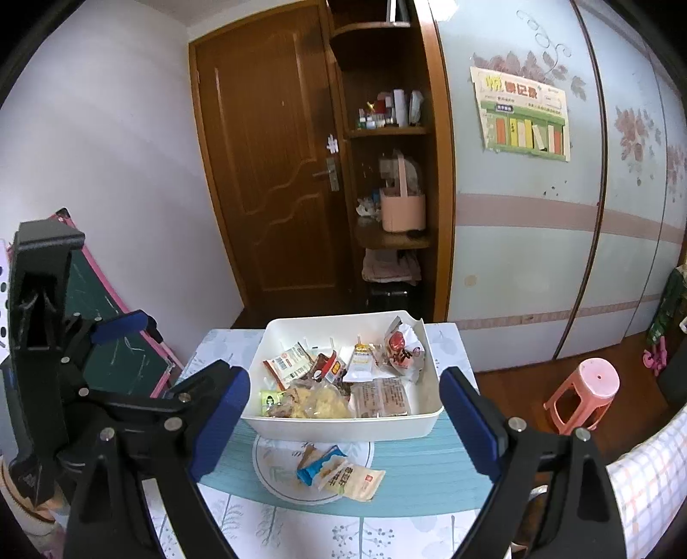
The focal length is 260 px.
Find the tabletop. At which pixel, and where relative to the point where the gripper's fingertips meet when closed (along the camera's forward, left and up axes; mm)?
(412, 469), offset (191, -101, -223)

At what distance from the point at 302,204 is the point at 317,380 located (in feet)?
4.065

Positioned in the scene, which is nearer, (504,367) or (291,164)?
(504,367)

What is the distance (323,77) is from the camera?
1.041 metres

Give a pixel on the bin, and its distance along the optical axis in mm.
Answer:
(344, 428), 339 mm

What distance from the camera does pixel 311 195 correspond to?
142.7 centimetres

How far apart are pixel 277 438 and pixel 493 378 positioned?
1185 mm

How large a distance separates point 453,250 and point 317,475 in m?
0.811

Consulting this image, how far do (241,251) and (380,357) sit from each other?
1460 mm

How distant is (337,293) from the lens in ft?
5.819

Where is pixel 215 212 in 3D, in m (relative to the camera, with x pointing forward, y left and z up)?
(1.494, 0.834, 0.534)

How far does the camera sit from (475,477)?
28.5cm

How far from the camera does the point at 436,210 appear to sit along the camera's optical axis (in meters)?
0.815

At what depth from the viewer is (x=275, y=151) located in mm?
1297

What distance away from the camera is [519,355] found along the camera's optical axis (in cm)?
112.2

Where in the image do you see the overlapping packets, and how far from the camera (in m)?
(344, 471), 0.317 m

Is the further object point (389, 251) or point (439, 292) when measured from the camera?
point (389, 251)

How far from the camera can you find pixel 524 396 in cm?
101.4

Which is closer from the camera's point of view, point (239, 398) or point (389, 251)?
point (239, 398)

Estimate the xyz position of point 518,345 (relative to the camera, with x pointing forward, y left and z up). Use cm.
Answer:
(108.1, -86.6, -24.7)
